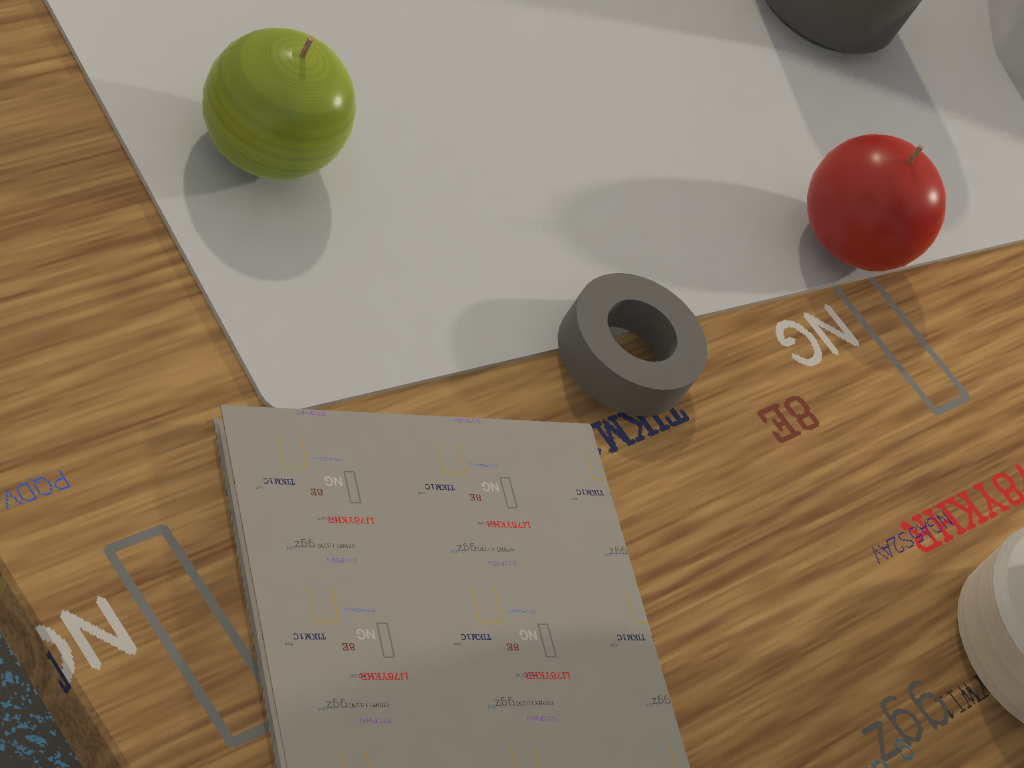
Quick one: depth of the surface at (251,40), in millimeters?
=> The surface at (251,40) sits about 896 millimetres away.
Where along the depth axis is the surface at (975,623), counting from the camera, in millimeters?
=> Roughly 921 millimetres.
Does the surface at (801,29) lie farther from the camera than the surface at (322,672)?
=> yes
